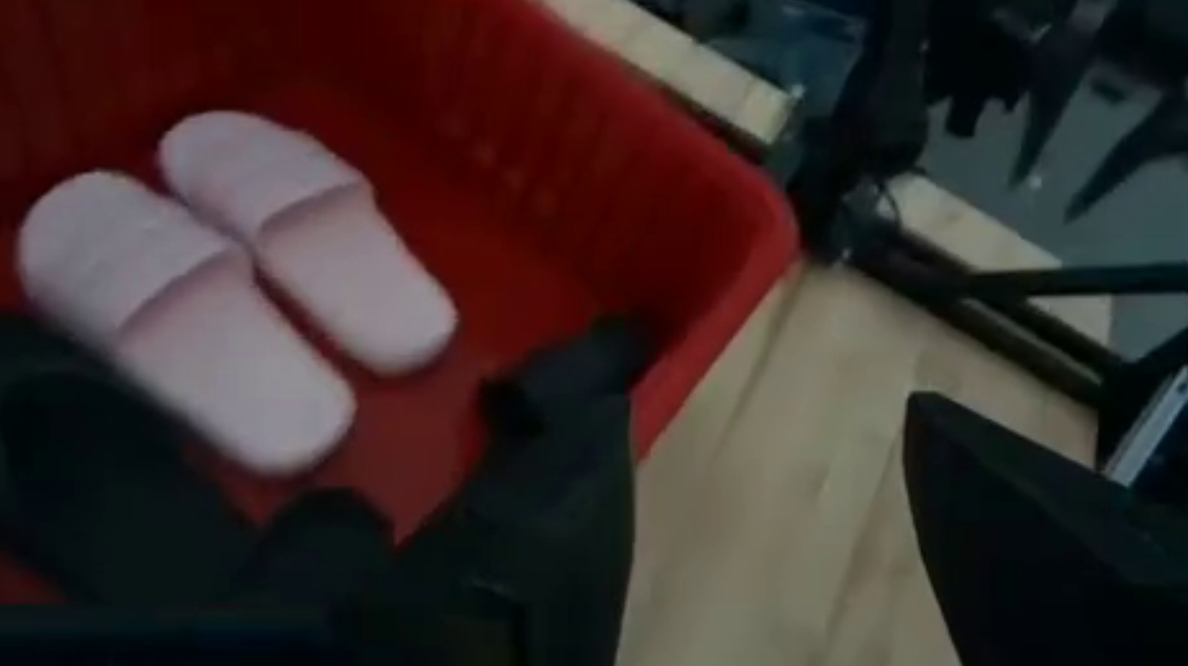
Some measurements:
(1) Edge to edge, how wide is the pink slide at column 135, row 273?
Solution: 10.0 centimeters
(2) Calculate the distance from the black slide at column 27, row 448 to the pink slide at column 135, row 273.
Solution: 11.4 centimeters
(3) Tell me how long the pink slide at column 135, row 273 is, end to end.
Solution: 22.4 centimeters
